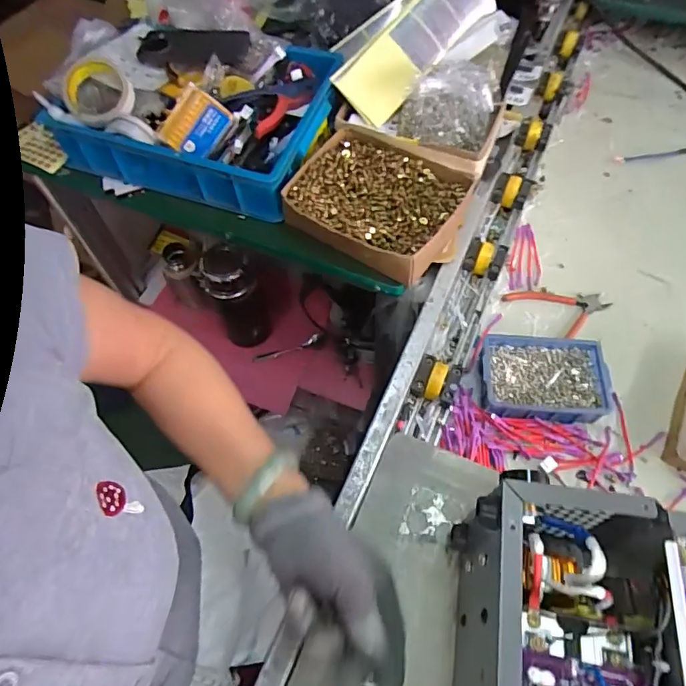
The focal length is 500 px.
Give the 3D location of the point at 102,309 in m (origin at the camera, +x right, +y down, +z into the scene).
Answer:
(-0.194, -0.027, 0.401)

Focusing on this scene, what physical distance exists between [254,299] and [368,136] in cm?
40.8

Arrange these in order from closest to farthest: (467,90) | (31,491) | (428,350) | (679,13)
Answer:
(31,491) → (428,350) → (467,90) → (679,13)

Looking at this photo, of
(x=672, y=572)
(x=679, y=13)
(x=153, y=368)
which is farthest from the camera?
(x=679, y=13)

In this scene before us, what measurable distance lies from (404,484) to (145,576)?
29.4cm

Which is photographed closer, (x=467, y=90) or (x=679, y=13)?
(x=467, y=90)

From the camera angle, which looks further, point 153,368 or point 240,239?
point 240,239

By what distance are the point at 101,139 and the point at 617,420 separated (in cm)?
76.8

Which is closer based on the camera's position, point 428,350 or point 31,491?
point 31,491

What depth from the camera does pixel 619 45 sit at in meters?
1.01

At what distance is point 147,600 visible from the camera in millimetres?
273

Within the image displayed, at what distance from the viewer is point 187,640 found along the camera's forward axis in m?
0.44

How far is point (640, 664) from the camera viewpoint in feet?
1.11

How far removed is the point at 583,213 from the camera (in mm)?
830

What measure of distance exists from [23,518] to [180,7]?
96.0cm

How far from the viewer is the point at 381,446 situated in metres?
0.53

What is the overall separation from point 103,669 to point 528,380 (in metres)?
0.52

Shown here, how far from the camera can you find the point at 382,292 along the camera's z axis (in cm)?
65.0

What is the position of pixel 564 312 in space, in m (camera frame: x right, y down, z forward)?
(0.313, -0.043, 0.700)

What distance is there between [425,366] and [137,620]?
16.50 inches

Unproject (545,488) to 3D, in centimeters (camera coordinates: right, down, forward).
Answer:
(14.8, 10.6, 36.3)

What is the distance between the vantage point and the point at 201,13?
845 millimetres

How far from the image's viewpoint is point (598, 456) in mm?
593
